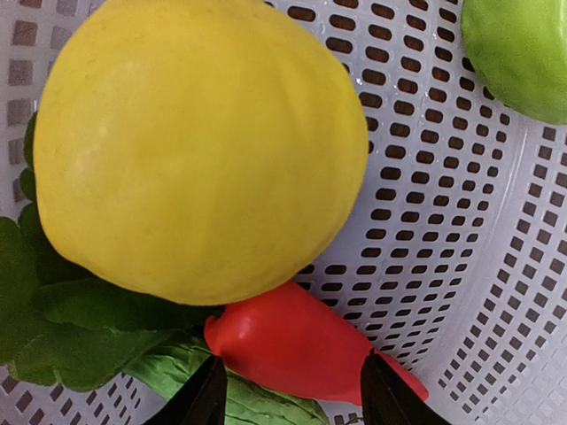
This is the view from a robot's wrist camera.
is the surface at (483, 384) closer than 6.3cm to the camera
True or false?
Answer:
False
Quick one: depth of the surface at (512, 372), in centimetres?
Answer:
12.1cm
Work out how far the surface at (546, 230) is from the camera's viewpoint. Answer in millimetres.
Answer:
115mm
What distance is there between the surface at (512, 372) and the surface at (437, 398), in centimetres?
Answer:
6.5cm
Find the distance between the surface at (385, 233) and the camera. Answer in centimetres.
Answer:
13.4cm
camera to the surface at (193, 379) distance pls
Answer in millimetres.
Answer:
74mm
